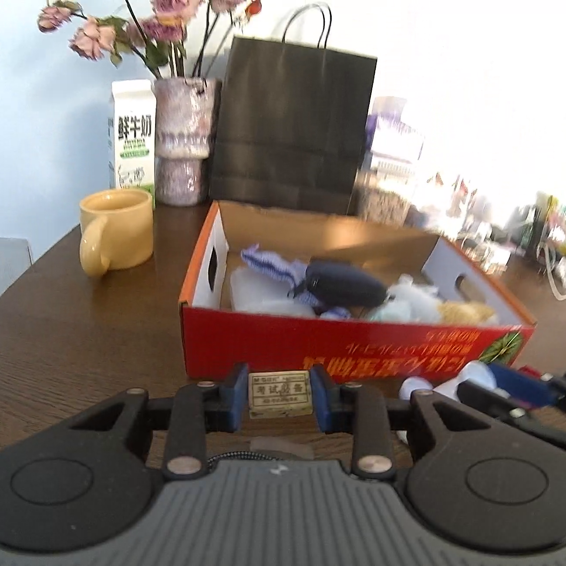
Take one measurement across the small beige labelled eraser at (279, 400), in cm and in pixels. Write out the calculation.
Real size ~ 1.9 cm
Edges: (278, 371), (281, 417)
Size in pixels = sqrt((281 - 278)**2 + (417 - 371)**2) = 46 px
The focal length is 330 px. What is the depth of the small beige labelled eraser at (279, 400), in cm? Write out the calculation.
Depth = focal length * real size / size in pixels = 330 * 1.9 / 46 = 13.6 cm
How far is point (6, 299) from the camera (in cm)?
27.6
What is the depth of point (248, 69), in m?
0.458
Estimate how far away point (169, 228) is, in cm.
48.5
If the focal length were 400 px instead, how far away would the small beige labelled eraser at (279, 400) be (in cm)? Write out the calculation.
Depth = focal length * real size / size in pixels = 400 * 1.9 / 46 = 16.5 cm
